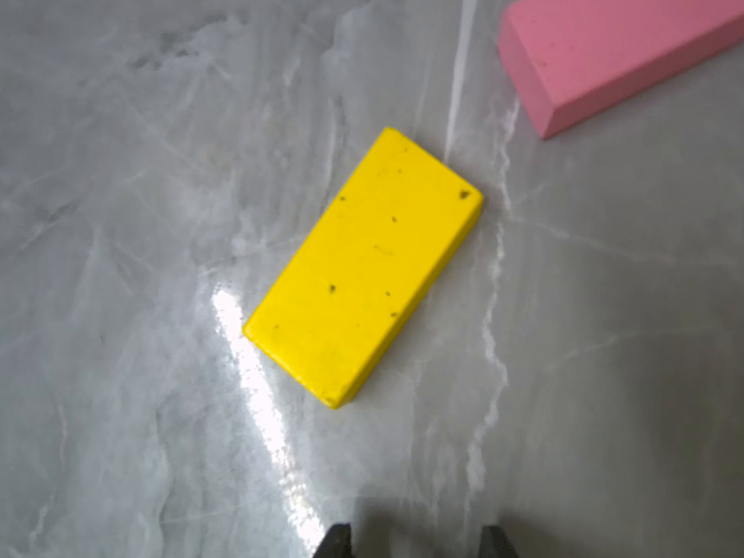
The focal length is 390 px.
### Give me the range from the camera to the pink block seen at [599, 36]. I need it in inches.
4 inches or so.

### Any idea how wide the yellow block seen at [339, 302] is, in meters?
I'd put it at 0.03 meters.

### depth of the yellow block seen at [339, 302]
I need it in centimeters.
Roughly 10 centimeters.

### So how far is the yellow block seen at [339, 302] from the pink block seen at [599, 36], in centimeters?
My estimate is 9 centimeters.

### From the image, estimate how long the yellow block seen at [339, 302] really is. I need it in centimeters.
6 centimeters, roughly.

